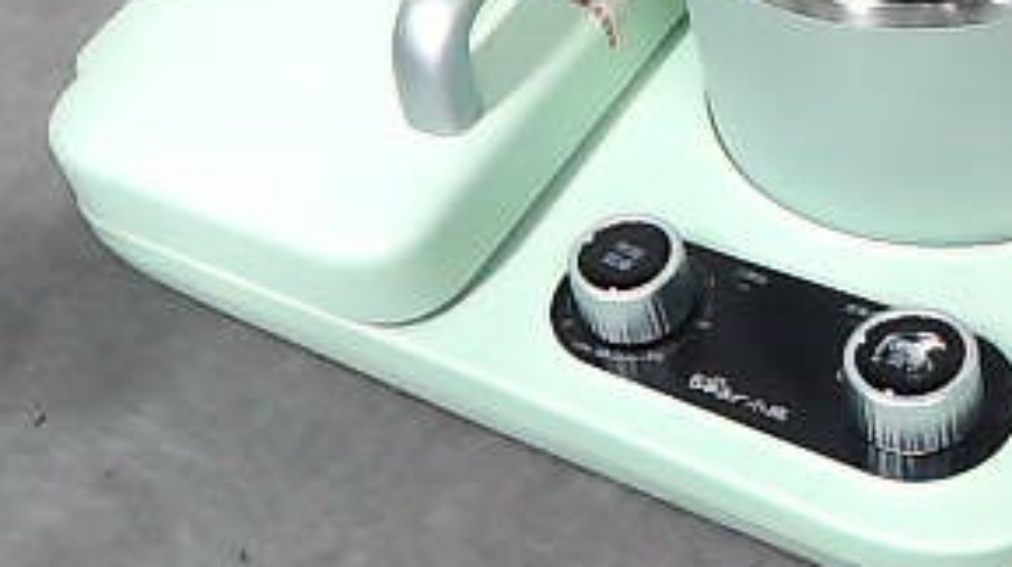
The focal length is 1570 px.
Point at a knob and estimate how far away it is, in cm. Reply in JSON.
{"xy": [912, 362], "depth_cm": 39.6}
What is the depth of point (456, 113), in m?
0.461
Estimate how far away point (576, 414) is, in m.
0.437
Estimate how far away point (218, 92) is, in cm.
50.6
